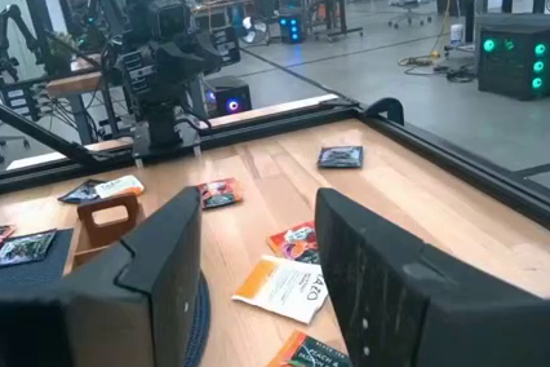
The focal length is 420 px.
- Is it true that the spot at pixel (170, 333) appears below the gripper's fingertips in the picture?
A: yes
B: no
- A
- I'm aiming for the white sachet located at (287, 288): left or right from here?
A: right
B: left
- A
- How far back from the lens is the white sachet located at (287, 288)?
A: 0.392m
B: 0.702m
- A
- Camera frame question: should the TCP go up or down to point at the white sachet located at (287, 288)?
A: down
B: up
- A
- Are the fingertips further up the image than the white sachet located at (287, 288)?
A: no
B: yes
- B
